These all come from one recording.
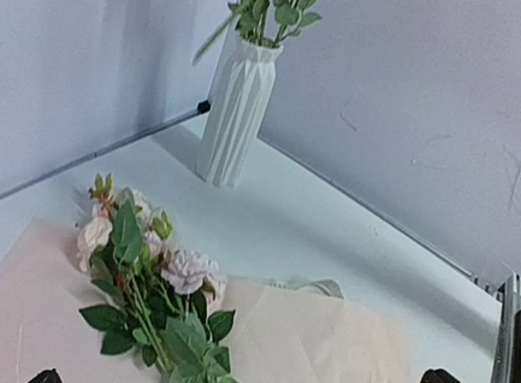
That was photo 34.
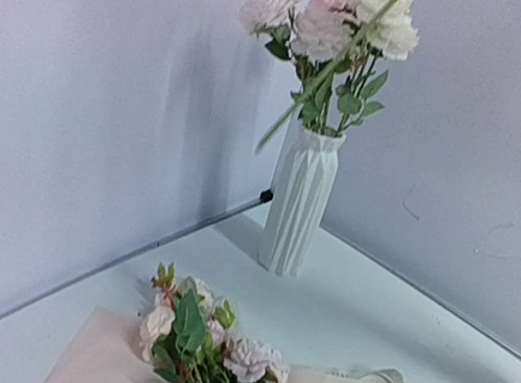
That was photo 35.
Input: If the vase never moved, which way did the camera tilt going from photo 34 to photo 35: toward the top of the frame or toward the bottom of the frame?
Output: toward the top of the frame
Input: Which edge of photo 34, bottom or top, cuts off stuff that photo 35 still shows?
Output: top
